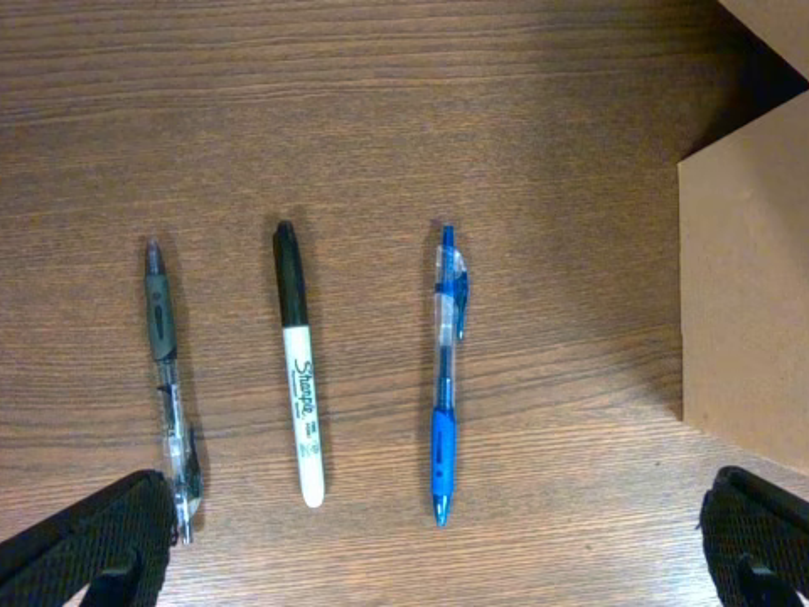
- Which is nearer the right edge of the frame, the blue pen located at (452, 277) or the grey pen located at (179, 439)?
- the blue pen
- If the goal is to get the grey pen located at (179, 439) farther from the photo's vertical midline, should I tap its right or left side?
- right
- Treating the image as a 2D array with row 0 at the bottom, is the blue pen located at (452, 277) in a higher-numbered row than the grey pen located at (179, 439)?
- yes
